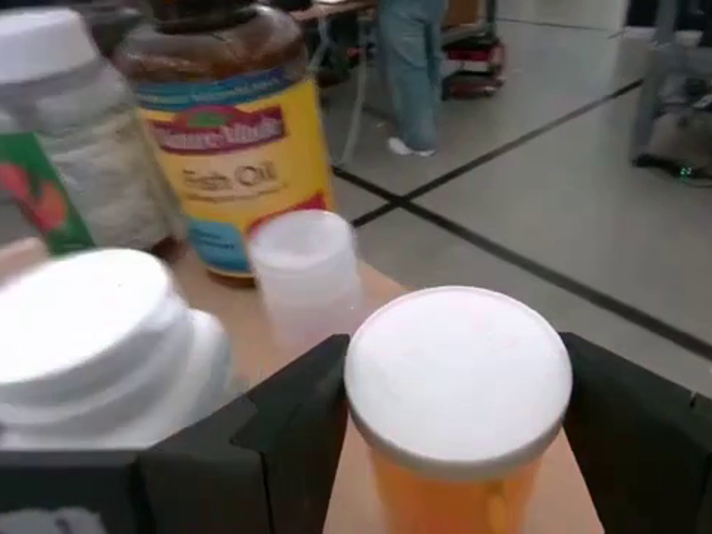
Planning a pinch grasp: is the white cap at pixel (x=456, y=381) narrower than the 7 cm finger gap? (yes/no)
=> yes
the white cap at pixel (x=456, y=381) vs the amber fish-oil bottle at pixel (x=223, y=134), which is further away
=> Probably the amber fish-oil bottle.
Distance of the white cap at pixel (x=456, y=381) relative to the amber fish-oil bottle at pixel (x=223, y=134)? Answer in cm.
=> Around 13.6 cm, point to point.
